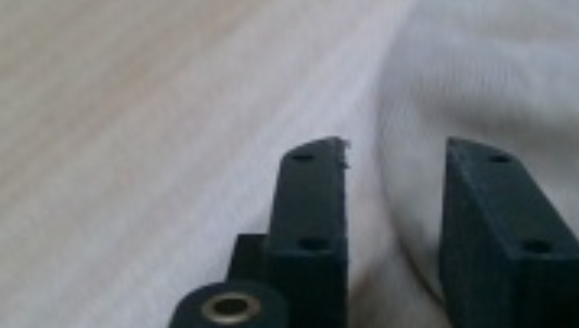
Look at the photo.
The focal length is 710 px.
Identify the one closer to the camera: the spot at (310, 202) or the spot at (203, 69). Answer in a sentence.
Of the spot at (310, 202) and the spot at (203, 69), the camera is closer to the spot at (310, 202).
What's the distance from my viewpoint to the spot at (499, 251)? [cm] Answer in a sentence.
The spot at (499, 251) lies at roughly 7.2 centimeters from the camera.
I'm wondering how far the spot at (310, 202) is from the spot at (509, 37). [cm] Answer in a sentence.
The distance of the spot at (509, 37) from the spot at (310, 202) is about 6.8 centimeters.
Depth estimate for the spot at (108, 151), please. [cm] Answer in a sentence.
Judging by eye, the spot at (108, 151) is 13.5 centimeters from the camera.
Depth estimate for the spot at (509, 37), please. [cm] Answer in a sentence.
The depth of the spot at (509, 37) is 13.2 centimeters.
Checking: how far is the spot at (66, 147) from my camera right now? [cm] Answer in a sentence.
The z-distance from the camera to the spot at (66, 147) is 13.7 centimeters.
